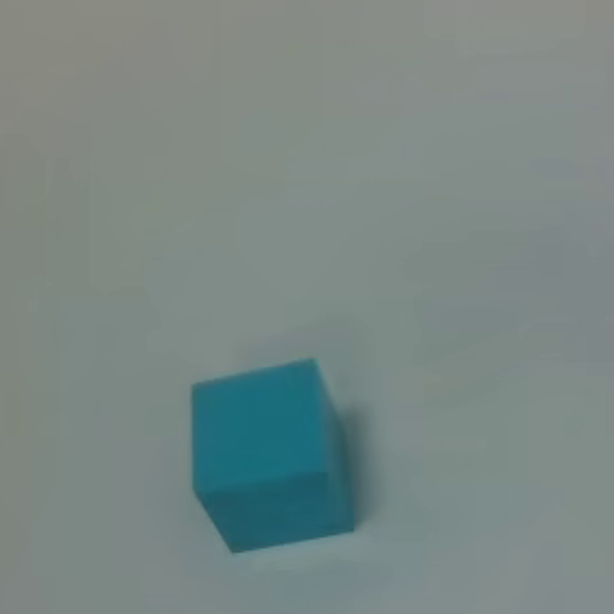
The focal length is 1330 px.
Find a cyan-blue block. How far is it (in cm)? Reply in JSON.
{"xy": [272, 479], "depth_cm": 36.3}
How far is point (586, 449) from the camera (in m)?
0.39
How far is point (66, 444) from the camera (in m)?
0.44
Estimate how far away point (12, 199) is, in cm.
51.3
